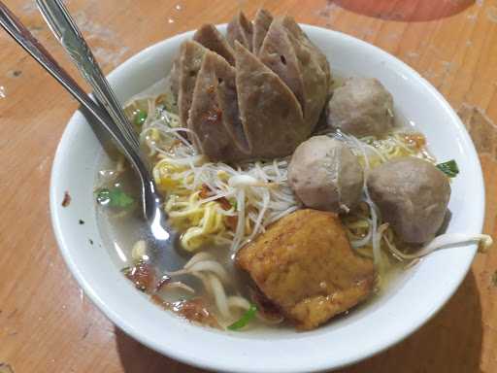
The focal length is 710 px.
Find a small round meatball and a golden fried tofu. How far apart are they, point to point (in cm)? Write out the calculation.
Small round meatball: at (411, 197), depth ≈ 27.0 cm
Golden fried tofu: at (308, 267), depth ≈ 26.5 cm
Gap across the image ≈ 4.7 cm
Depth gap = 27.0 − 26.5 = 0.5 cm
Straight-line distance = √(gap across the image² + depth gap²) = √(4.7² + 0.5²) = 4.7 cm
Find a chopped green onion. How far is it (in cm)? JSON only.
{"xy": [114, 197], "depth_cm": 30.2}
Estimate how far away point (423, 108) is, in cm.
31.2
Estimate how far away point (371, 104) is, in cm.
30.4
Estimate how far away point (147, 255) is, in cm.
29.1
